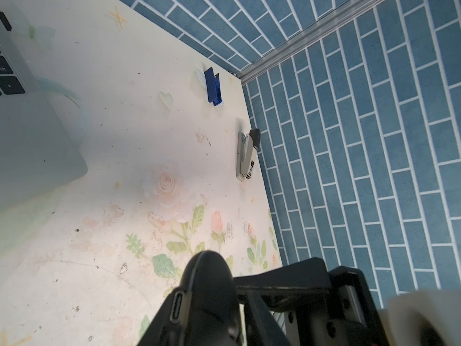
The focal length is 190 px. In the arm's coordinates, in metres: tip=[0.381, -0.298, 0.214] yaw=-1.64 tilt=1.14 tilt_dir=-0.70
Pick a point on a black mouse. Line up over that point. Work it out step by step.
Black mouse: at (205, 299)
Where the gripper would land: (68, 277)
Error right in the picture ≈ -0.010 m (measured parallel to the ground, though from here the point appears right of the landing spot)
Error up in the picture ≈ -0.001 m
Picture right, in the arm's axes = (cos(yaw), sin(yaw)) = (cos(-1.64), sin(-1.64)) = (-0.069, -0.998)
Picture up, in the arm's axes = (-sin(yaw), cos(yaw)) = (0.998, -0.069)
Move = error right · picture right + error up · picture up = -0.010 · (-0.069, -0.998) + (-0.001) · (0.998, -0.069) = (0.000, 0.010) m
Goal = tip + move = (0.381, -0.298) + (0.000, 0.010) = (0.381, -0.288) m
Length of the move = √(0.000² + 0.010²) = 0.010 m
Lined up already (within 0.02 m)? 0.010 < 0.02, so yes
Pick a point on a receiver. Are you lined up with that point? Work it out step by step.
Receiver: at (4, 20)
Where the gripper would land: (68, 277)
Error right in the picture ≈ -0.113 m
Error up in the picture ≈ 0.239 m
Picture right, in the arm's axes = (cos(yaw), sin(yaw)) = (cos(-1.64), sin(-1.64)) = (-0.069, -0.998)
Picture up, in the arm's axes = (-sin(yaw), cos(yaw)) = (0.998, -0.069)
Move = error right · picture right + error up · picture up = -0.113 · (-0.069, -0.998) + 0.239 · (0.998, -0.069) = (0.246, 0.096) m
Goal = tip + move = (0.381, -0.298) + (0.246, 0.096) = (0.627, -0.202) m
Length of the move = √(0.246² + 0.096²) = 0.264 m
Lined up (within 0.02 m)? 0.264 ≥ 0.02, so no
